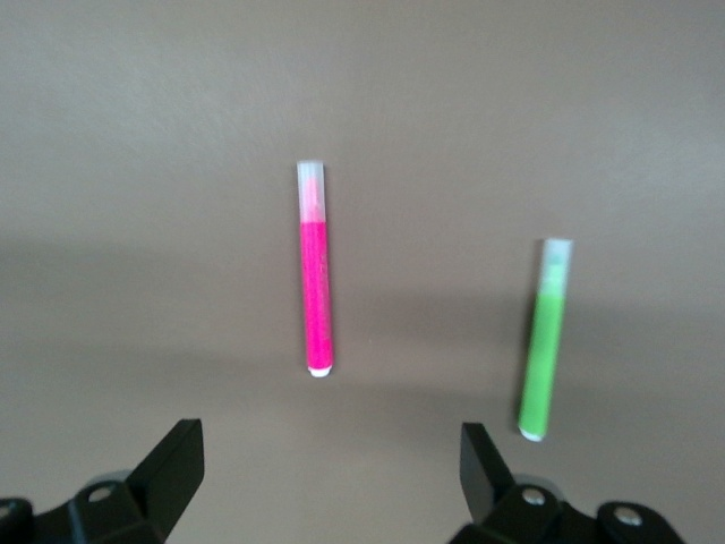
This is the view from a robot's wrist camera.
If the green pen at [557, 249] and the magenta pen at [310, 170] are sorted by x with reverse=False, which ends up last, the magenta pen at [310, 170] or the green pen at [557, 249]?
the green pen

After a quarter turn clockwise, is the magenta pen at [310, 170] below or above the green pen at [557, 249]?
above

